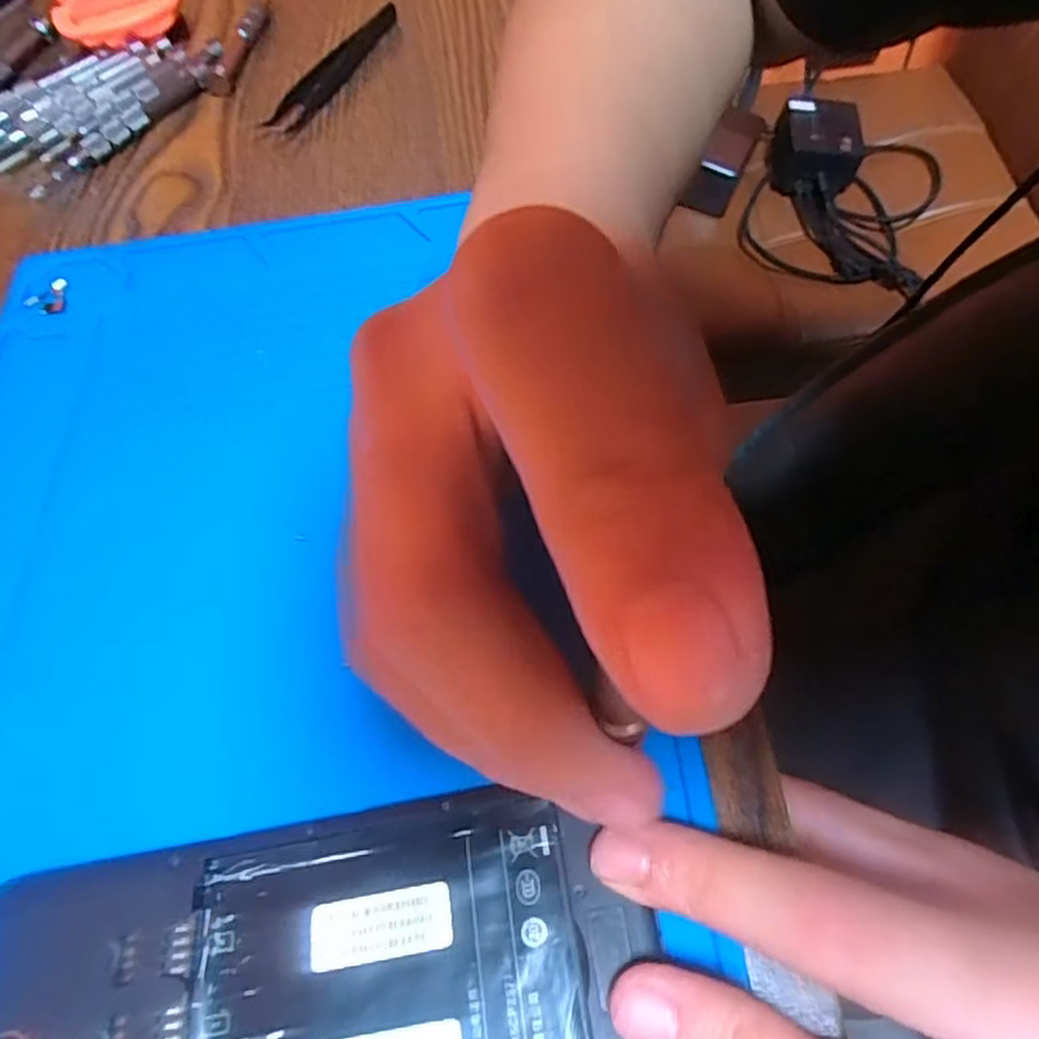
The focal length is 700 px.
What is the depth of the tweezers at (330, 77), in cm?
34.4
